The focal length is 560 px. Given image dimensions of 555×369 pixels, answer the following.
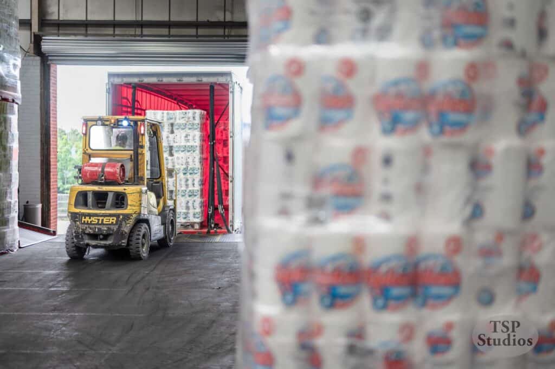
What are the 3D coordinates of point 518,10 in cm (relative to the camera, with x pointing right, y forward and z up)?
(92, 213, 67)

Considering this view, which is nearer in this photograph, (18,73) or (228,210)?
(18,73)

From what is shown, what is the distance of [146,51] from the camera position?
1280 centimetres

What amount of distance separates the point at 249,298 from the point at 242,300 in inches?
6.9

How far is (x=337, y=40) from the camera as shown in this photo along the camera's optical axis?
211 centimetres

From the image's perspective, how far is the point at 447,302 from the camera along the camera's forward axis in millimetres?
2160

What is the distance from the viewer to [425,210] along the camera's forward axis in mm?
2146

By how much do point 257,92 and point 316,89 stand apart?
259mm

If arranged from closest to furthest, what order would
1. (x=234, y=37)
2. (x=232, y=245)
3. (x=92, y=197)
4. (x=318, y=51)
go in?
(x=318, y=51)
(x=92, y=197)
(x=232, y=245)
(x=234, y=37)

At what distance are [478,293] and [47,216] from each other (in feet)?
40.2

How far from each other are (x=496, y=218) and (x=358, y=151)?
0.60 metres

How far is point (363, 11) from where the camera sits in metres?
2.12

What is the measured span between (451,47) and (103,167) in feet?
25.1

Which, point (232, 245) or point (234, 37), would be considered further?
point (234, 37)

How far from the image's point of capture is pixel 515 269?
7.18ft

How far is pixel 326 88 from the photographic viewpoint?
6.86ft

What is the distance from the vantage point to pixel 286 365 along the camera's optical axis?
7.04 feet

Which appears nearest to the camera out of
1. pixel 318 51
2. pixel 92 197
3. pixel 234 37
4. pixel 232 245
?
pixel 318 51

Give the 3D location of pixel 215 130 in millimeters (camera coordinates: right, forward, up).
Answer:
(-1392, 12602, 1226)

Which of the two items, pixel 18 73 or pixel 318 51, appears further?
pixel 18 73

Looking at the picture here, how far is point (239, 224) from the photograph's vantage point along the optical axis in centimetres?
1268

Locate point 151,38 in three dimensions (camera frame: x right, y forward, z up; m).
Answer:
(-2.90, 12.84, 3.37)

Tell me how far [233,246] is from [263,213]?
8.70 m
